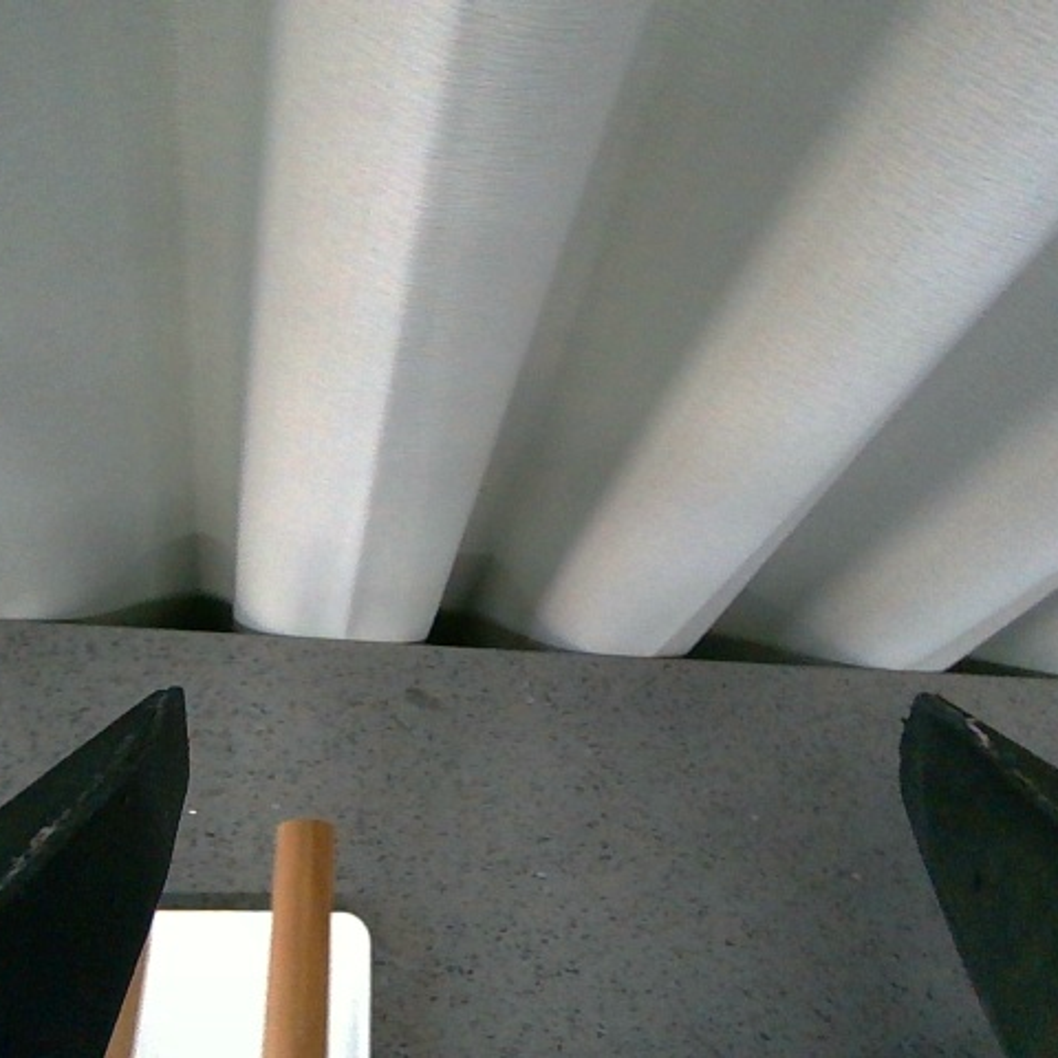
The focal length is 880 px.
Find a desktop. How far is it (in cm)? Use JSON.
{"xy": [638, 818], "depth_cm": 37.0}
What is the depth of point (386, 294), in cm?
22.6
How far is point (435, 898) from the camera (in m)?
0.330
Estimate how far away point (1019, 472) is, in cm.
35.7
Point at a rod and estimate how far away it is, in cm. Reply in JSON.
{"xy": [300, 937], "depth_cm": 20.1}
